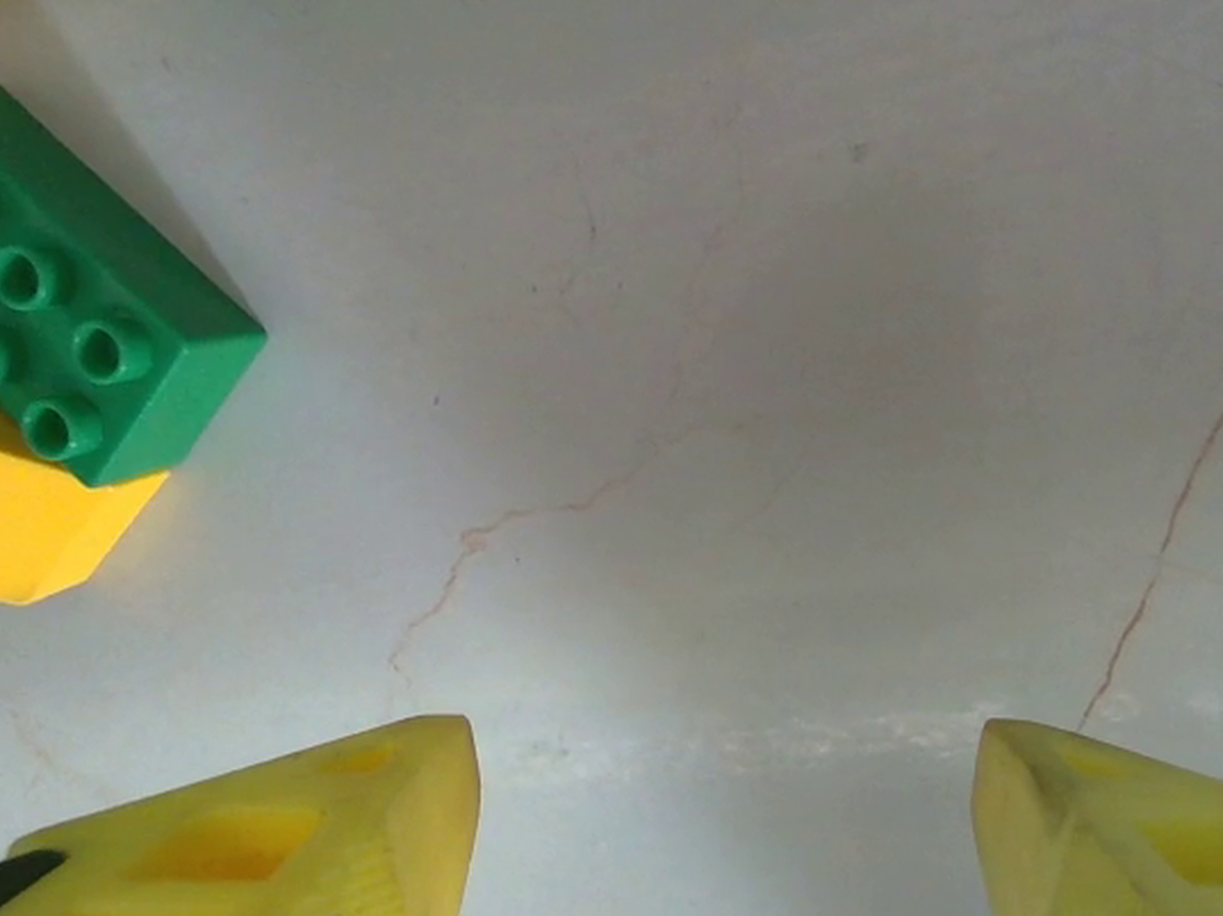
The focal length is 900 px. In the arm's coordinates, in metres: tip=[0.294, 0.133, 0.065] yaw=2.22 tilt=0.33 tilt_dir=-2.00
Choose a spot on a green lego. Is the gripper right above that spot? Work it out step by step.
Green lego: pixel (119, 349)
Where the gripper would land: (778, 596)
Error right in the image ≈ -0.093 m
Error up in the image ≈ 0.040 m
Image right, in the arm's axes = (cos(yaw), sin(yaw)) = (cos(2.22), sin(2.22)) = (-0.605, 0.797)
Image up, in the arm's axes = (-sin(yaw), cos(yaw)) = (-0.797, -0.605)
Move = error right · image right + error up · image up = -0.093 · (-0.605, 0.797) + 0.040 · (-0.797, -0.605) = (0.024, -0.098) m
Goal = tip + move = (0.294, 0.133) + (0.024, -0.098) = (0.318, 0.035) m
Distance to move = √(0.024² + (-0.098)²) = 0.101 m
Lined up (within 0.02 m)? 0.101 ≥ 0.02, so no
